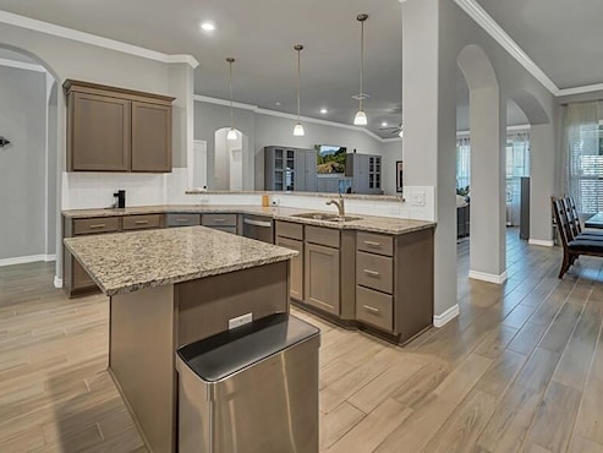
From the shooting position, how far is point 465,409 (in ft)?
6.31

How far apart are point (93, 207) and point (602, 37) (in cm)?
628

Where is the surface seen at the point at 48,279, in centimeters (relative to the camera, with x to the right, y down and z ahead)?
(-306, 64, 435)

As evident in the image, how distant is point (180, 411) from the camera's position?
137cm

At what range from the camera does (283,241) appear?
11.5 ft

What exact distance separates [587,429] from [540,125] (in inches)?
249

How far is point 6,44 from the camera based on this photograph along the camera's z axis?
365cm

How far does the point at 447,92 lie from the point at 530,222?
5.15 m

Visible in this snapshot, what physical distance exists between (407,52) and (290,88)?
11.9 ft

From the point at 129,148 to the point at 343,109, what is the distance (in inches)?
206

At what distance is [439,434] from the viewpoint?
1739mm

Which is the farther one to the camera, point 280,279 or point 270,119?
point 270,119

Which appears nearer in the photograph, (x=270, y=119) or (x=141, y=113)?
(x=141, y=113)

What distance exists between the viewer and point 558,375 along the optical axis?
89.3 inches

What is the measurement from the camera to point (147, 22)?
3.77m

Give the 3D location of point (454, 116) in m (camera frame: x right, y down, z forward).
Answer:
(1.34, -0.96, 3.17)

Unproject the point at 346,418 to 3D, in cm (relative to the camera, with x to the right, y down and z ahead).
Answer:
(23, 99, 187)

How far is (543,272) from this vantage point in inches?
188

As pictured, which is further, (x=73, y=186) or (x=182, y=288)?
(x=73, y=186)

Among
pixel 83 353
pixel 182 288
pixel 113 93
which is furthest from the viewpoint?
pixel 113 93

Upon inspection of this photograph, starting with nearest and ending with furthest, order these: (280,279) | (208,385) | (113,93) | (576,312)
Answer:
(208,385) < (280,279) < (576,312) < (113,93)

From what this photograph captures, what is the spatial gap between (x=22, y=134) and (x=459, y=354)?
6.04 m

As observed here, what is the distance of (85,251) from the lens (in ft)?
5.43
